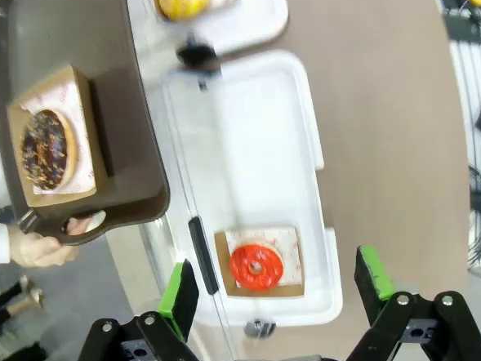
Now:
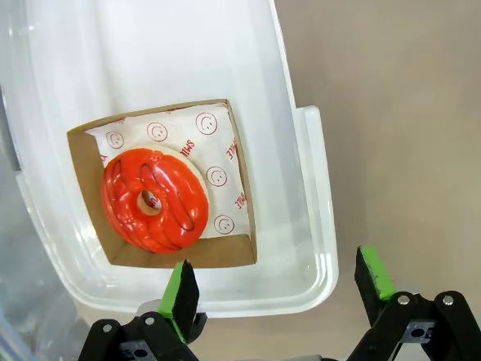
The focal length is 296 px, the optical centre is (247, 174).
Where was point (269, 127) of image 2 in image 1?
[312, 235]
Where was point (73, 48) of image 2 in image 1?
[211, 187]
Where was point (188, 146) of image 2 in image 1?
[274, 241]
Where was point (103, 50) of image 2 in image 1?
[230, 191]
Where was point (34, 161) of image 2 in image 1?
[180, 240]
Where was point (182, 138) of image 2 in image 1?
[271, 238]
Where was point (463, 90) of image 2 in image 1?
[410, 212]
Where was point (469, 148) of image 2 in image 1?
[415, 240]
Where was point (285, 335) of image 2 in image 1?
[316, 337]
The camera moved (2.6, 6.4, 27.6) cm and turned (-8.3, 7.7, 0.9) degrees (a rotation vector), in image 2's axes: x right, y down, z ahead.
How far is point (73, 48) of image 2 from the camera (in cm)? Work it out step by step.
In image 1: (211, 187)
Lens distortion: too large to triangulate
Depth ~ 21.8 cm
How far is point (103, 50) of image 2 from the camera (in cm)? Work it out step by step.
In image 1: (230, 191)
Lens distortion: too large to triangulate
Depth ~ 21.7 cm
